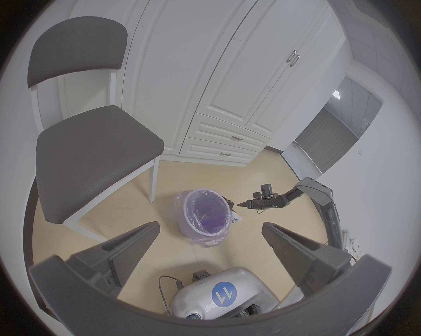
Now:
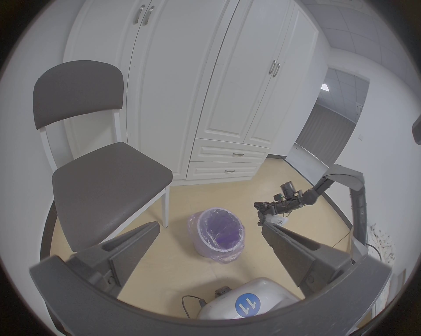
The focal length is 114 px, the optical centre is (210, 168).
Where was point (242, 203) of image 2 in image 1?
[231, 189]
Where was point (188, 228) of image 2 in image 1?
[174, 206]
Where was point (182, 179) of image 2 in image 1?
[175, 154]
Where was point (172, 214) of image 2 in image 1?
[160, 189]
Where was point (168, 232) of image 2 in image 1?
[153, 207]
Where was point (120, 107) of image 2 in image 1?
[119, 67]
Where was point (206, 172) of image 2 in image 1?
[200, 151]
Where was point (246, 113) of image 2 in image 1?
[254, 97]
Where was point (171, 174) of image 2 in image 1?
[163, 145]
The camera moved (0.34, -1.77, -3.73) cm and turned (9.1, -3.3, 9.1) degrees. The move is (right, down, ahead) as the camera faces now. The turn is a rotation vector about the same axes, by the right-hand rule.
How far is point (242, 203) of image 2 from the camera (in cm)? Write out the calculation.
Same point in image 1: (231, 189)
Lens distortion: small
Without the rotation = (231, 189) rotated by (-9.1, 3.3, -9.1) degrees = (244, 204)
Parallax in x = 244 - 242 = 2 px, too small to triangulate
Estimated depth ≈ 97.5 cm
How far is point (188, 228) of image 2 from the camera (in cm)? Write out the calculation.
Same point in image 1: (174, 206)
Lens distortion: too large to triangulate
Estimated depth ≈ 48.0 cm
